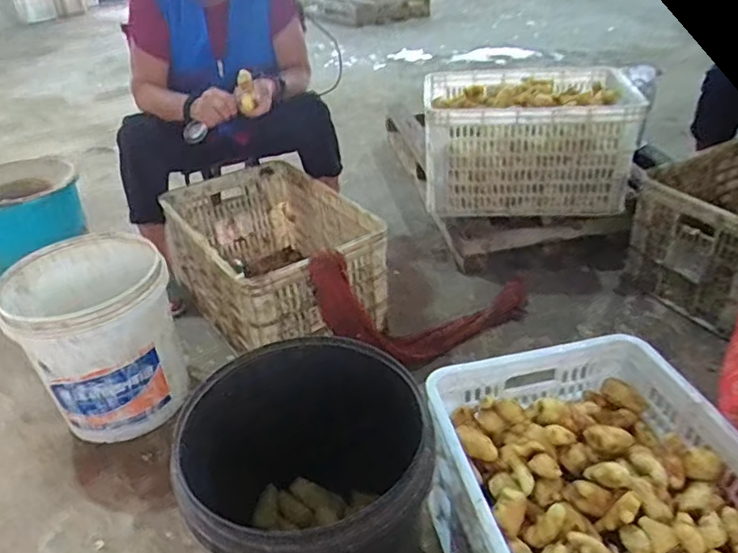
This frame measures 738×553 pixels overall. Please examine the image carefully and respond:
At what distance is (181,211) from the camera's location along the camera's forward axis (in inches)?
56.65

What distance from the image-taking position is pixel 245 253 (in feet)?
5.089

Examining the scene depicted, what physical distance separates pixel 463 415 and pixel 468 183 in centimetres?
69.6

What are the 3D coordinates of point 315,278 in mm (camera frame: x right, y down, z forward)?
(-103, 4, 1130)

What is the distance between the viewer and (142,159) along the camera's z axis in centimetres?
139.1

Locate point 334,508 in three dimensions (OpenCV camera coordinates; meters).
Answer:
(-0.053, 0.360, 0.903)

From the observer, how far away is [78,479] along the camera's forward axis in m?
1.080

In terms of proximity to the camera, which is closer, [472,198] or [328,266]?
[328,266]

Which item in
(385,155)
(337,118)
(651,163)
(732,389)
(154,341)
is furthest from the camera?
(337,118)

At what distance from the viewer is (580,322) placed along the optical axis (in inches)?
53.52

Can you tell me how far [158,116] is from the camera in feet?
4.542

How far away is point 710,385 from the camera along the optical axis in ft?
4.201

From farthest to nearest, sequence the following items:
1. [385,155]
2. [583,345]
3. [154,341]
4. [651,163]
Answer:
[385,155] → [651,163] → [154,341] → [583,345]

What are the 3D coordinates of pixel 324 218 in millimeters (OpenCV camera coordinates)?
(-107, -141, 1418)

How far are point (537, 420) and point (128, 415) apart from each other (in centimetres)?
74.8

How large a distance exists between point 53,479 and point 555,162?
124.2 cm

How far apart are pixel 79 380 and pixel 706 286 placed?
133.7cm

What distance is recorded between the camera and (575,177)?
1395 mm

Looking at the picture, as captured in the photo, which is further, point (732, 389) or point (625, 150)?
point (625, 150)

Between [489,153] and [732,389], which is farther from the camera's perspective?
[489,153]

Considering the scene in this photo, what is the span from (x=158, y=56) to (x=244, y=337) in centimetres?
71.2

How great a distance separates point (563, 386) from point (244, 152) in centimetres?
102.4

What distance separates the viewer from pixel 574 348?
0.896 metres
